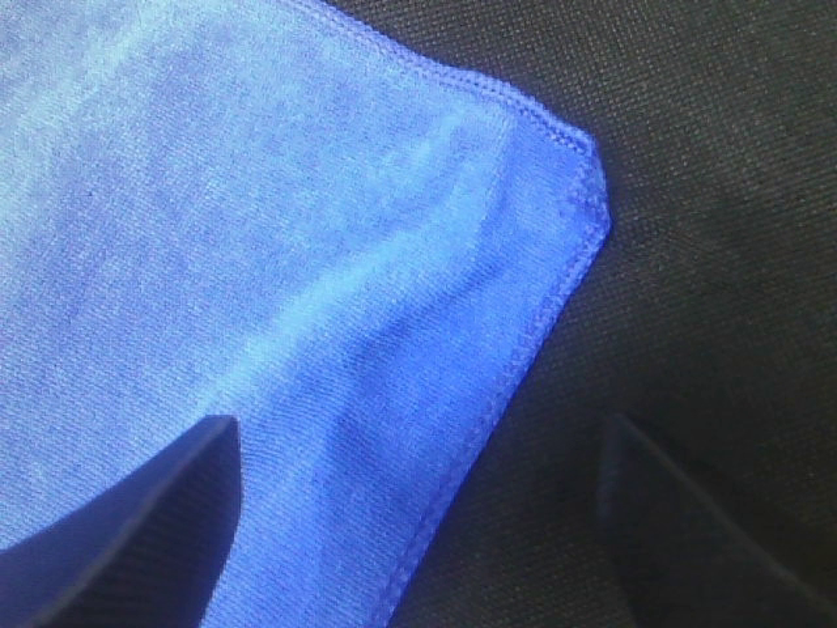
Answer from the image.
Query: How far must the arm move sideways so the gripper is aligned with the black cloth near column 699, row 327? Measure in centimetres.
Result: Right 7 centimetres
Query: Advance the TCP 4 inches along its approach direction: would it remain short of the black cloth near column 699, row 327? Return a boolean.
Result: False
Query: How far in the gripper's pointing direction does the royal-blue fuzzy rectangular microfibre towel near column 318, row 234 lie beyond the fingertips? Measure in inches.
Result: 2 inches
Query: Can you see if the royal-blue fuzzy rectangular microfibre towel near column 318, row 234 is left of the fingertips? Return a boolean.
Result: True
